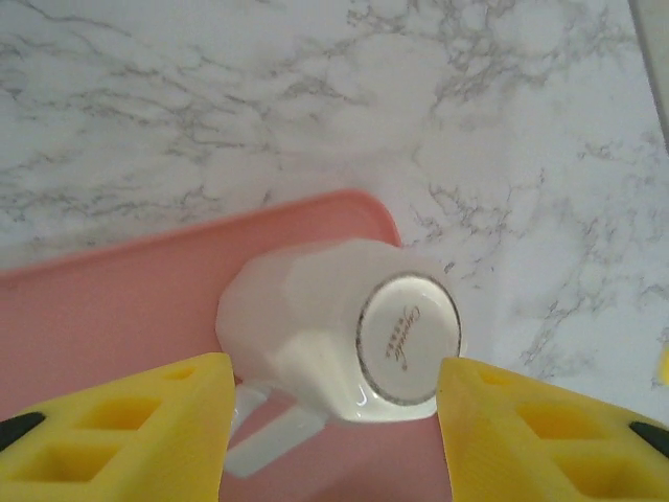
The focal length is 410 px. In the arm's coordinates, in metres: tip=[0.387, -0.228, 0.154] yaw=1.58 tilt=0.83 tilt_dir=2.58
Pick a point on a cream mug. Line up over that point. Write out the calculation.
Cream mug: at (345, 326)
Where the gripper would land: (204, 340)
Error right in the picture ≈ 0.020 m
Error up in the picture ≈ 0.010 m
Picture right, in the arm's axes = (cos(yaw), sin(yaw)) = (cos(1.58), sin(1.58)) = (-0.009, 1.000)
Picture up, in the arm's axes = (-sin(yaw), cos(yaw)) = (-1.000, -0.009)
Move = error right × picture right + error up × picture up = 0.020 × (-0.009, 1.000) + 0.010 × (-1.000, -0.009) = (-0.010, 0.020) m
Goal = tip + move = (0.387, -0.228) + (-0.010, 0.020) = (0.377, -0.208) m
Length of the move = √((-0.010)² + 0.020²) = 0.022 m
Lined up before moving (within 0.02 m)? 0.022 ≥ 0.02, so no
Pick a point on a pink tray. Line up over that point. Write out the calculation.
Pink tray: at (100, 316)
Where the gripper would land: (204, 340)
Error right in the picture ≈ -0.049 m
Error up in the picture ≈ 0.011 m
Picture right, in the arm's axes = (cos(yaw), sin(yaw)) = (cos(1.58), sin(1.58)) = (-0.009, 1.000)
Picture up, in the arm's axes = (-sin(yaw), cos(yaw)) = (-1.000, -0.009)
Move = error right × picture right + error up × picture up = -0.049 × (-0.009, 1.000) + 0.011 × (-1.000, -0.009) = (-0.011, -0.049) m
Goal = tip + move = (0.387, -0.228) + (-0.011, -0.049) = (0.376, -0.277) m
Length of the move = √((-0.011)² + (-0.049)²) = 0.050 m
Lined up before moving (within 0.02 m)? 0.050 ≥ 0.02, so no
